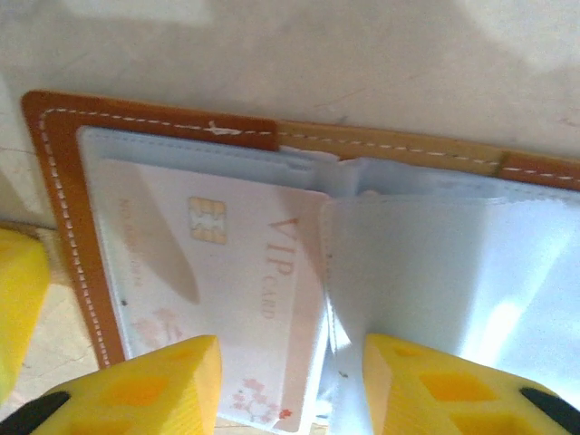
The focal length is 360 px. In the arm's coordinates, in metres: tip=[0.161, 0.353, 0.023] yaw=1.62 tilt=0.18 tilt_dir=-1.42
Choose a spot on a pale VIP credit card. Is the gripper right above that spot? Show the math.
Pale VIP credit card: pixel (227, 263)
Where the gripper would land: (294, 338)
Offset right in the picture: about -0.017 m
Offset up in the picture: about 0.023 m
Picture right, in the arm's axes = (cos(yaw), sin(yaw)) = (cos(1.62), sin(1.62)) = (-0.049, 0.999)
Picture up, in the arm's axes = (-sin(yaw), cos(yaw)) = (-0.999, -0.049)
Move = offset right * picture right + offset up * picture up = -0.017 * (-0.049, 0.999) + 0.023 * (-0.999, -0.049) = (-0.022, -0.018) m
New position = tip + move = (0.161, 0.353) + (-0.022, -0.018) = (0.139, 0.335) m
Distance to move = sqrt((-0.022)^2 + (-0.018)^2) = 0.028 m
Lined up (within 0.02 m)? 0.028 >= 0.02, so no
